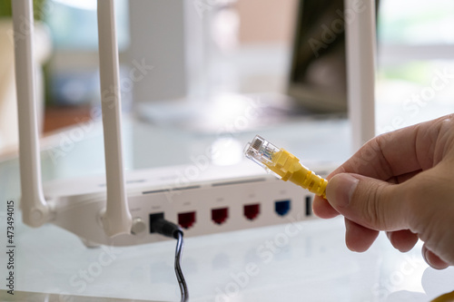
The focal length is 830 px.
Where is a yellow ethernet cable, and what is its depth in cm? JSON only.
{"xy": [284, 165], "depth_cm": 41.5}
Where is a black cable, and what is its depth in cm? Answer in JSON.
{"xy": [178, 236], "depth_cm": 46.4}
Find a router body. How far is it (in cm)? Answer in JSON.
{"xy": [181, 203], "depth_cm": 48.5}
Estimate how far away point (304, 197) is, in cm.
51.3
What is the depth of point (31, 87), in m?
0.452
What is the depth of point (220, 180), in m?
0.494
